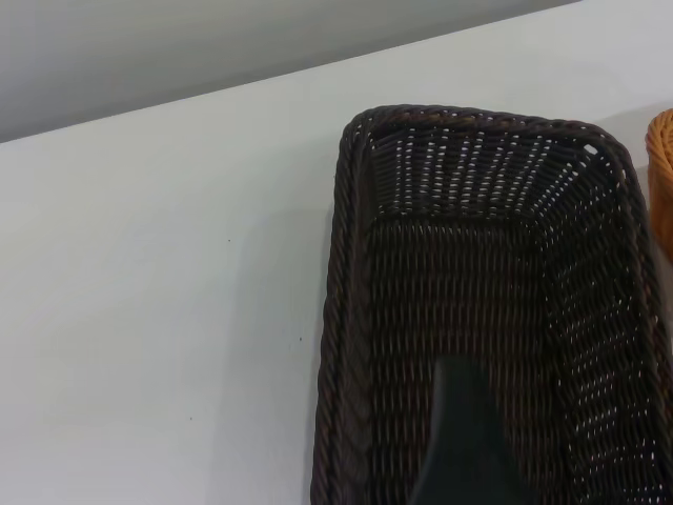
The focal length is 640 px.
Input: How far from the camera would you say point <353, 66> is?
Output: 62.4cm, roughly.
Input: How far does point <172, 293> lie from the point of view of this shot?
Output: It's roughly 49.8cm from the lens.
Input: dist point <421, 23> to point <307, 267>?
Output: Roughly 34.2cm.
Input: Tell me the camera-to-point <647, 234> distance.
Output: Estimated at 42.4cm.
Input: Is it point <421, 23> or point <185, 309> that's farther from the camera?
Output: That would be point <421, 23>.
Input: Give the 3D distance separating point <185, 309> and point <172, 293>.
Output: That's roughly 1.8cm.
